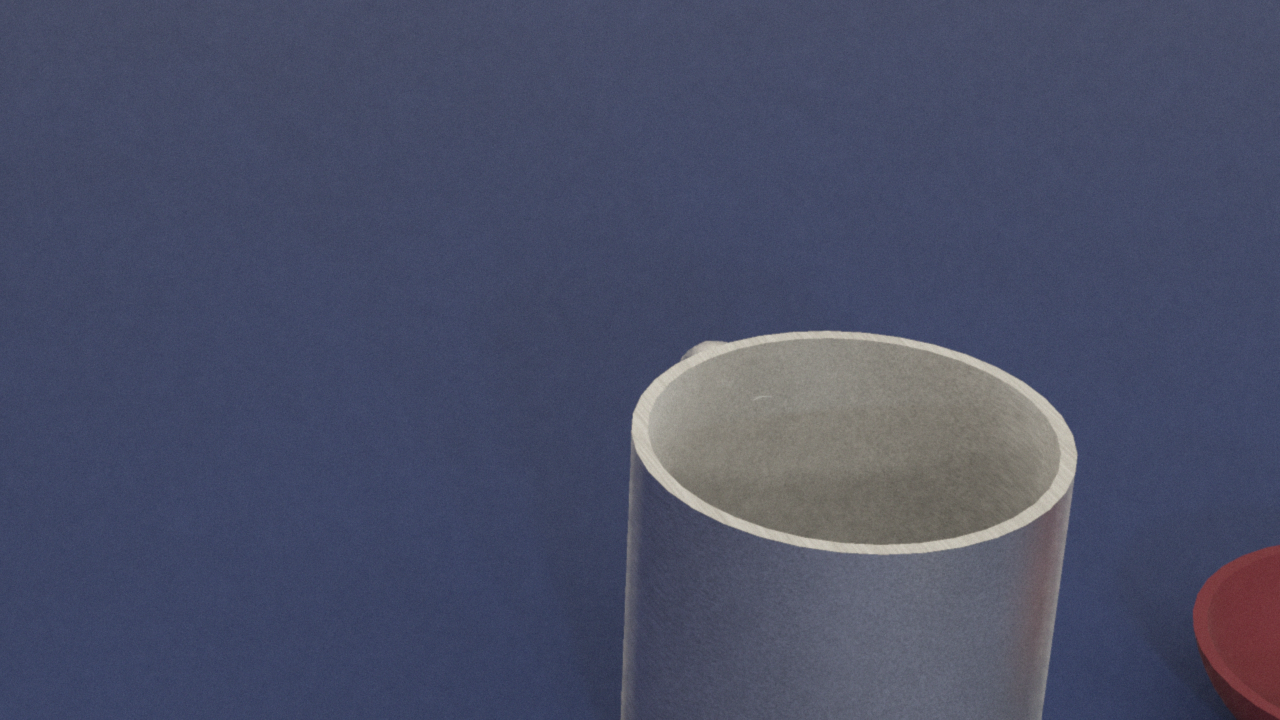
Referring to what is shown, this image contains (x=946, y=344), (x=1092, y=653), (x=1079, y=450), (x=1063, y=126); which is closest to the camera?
(x=1092, y=653)

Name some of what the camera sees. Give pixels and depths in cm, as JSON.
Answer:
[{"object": "mug", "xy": [850, 479], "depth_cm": 50.9}]

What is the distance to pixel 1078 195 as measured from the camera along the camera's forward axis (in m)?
0.768

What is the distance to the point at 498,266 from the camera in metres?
0.709

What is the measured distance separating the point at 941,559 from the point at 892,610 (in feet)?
0.041

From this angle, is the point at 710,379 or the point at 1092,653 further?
the point at 1092,653

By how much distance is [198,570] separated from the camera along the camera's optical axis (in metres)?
0.564

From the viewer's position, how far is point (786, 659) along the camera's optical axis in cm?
43.7

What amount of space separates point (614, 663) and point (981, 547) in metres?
0.131

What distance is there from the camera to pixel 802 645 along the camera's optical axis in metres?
0.434

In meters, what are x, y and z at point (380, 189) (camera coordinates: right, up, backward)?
(-0.079, 0.052, -0.753)

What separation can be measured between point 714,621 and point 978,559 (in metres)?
0.049

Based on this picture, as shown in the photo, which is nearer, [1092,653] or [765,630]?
[765,630]

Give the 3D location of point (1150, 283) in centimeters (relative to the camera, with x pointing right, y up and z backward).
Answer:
(14.8, 2.2, -71.4)

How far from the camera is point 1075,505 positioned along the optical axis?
60.3 cm

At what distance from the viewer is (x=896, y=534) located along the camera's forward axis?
51.2 centimetres

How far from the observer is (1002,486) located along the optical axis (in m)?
0.489

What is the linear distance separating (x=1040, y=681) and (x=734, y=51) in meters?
0.439
